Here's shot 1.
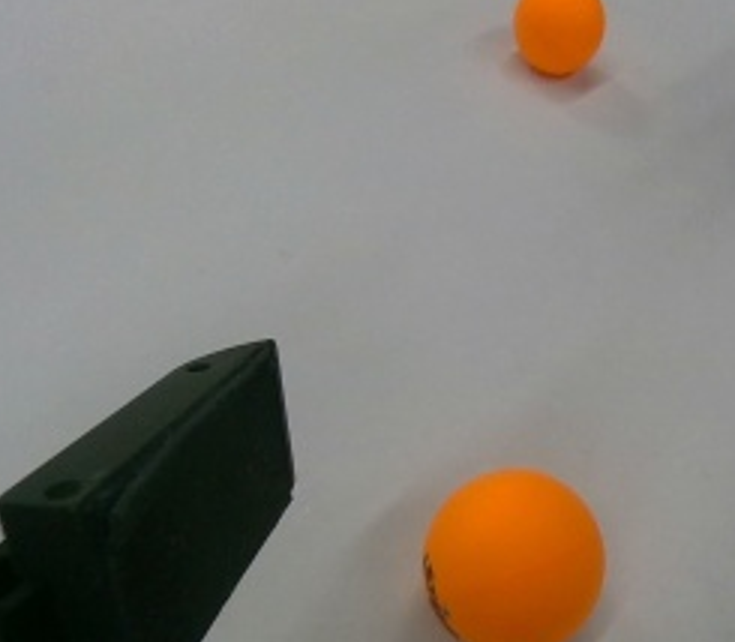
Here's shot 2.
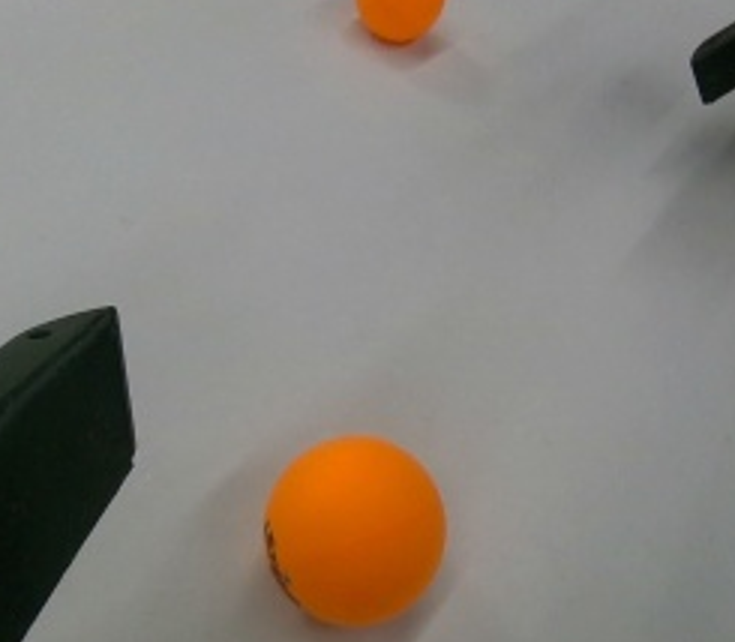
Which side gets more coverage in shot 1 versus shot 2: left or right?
Left
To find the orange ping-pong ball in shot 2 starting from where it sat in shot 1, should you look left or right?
Left
